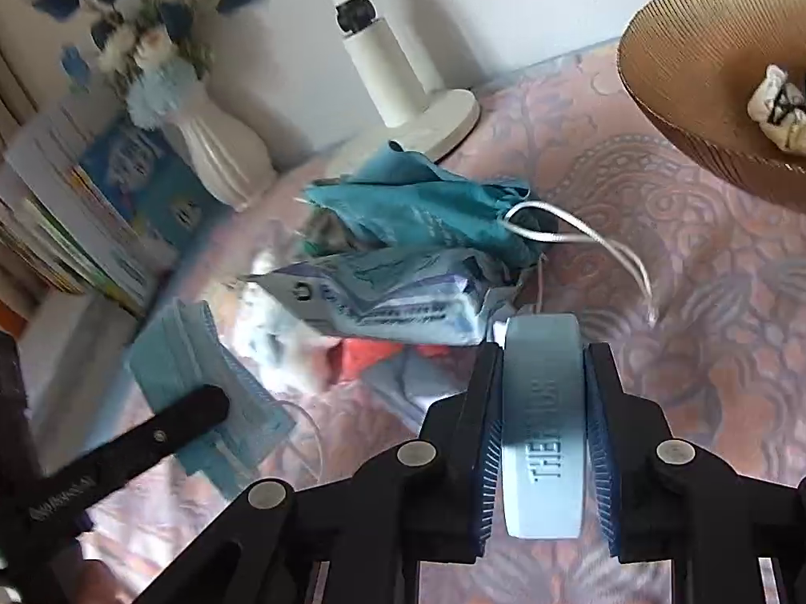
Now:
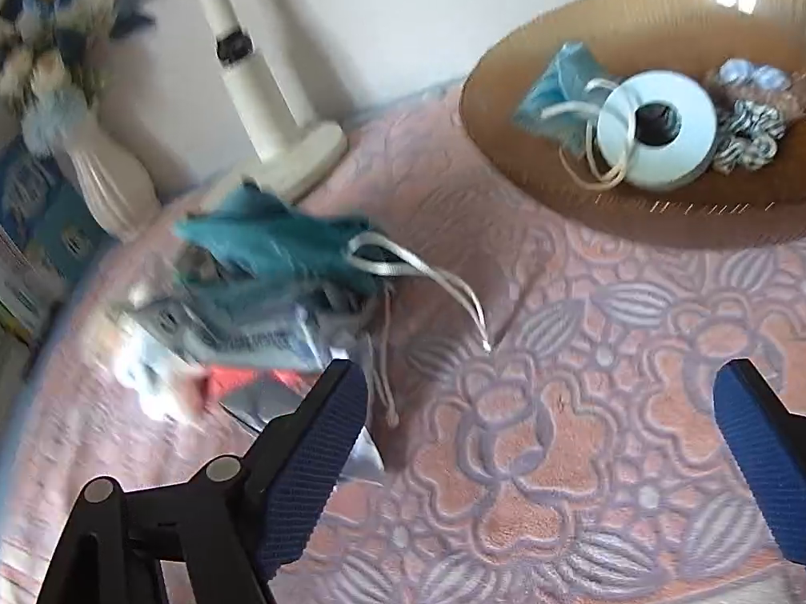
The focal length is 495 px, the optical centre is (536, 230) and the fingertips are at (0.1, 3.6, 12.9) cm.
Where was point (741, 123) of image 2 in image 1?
out of view
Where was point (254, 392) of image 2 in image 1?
[397, 366]
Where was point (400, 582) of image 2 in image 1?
[550, 568]
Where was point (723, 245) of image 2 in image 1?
out of view
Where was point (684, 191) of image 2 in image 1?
out of view
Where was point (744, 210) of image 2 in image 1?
out of view
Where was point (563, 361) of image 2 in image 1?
[731, 337]
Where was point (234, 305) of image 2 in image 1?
[377, 274]
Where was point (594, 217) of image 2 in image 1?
[761, 186]
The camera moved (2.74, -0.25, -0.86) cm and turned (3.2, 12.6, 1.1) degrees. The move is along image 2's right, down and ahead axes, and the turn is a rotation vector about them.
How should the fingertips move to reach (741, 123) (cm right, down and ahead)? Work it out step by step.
Same point in image 1: out of view, so can't triangulate
Estimated depth ≈ 27.1 cm
Right of the camera ≈ 12.2 cm
Down from the camera ≈ -6.4 cm
Offset = (right, down, depth) − fingertips = (12.2, -6.4, 27.1) − (0.1, 3.6, 12.9) = (12.1, -10.0, 14.2) cm
Would closing now pinch that exact spot? no
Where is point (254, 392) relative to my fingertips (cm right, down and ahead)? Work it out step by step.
Same point in image 1: (397, 366)
Lens distortion: too large to triangulate
Estimated depth ≈ 18.8 cm
Right of the camera ≈ -12.7 cm
Down from the camera ≈ 7.3 cm
Offset = (right, down, depth) − fingertips = (-12.7, 7.3, 18.8) − (0.1, 3.6, 12.9) = (-12.8, 3.7, 5.9) cm
Would closing now pinch that exact spot? no
